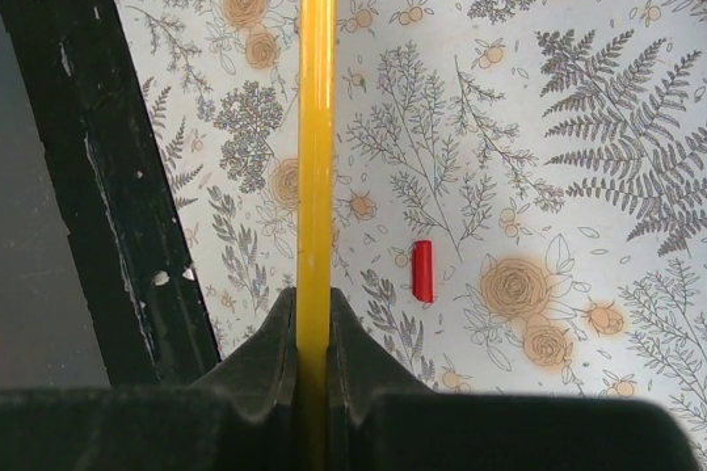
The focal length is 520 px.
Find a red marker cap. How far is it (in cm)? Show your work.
Position in the image: (421, 253)
Endpoints: (423, 240), (423, 301)
Size in the image = 301 - 240 = 61 px
Physical size ≈ 4.1 cm
Distance from the camera = focal length · physical size / size in the image = 520 · 4.1 / 61 = 35.0 cm
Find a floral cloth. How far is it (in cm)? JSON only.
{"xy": [538, 95], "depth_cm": 32.6}
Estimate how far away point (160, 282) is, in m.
0.439
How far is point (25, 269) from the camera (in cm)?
49.7
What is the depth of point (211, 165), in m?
0.414
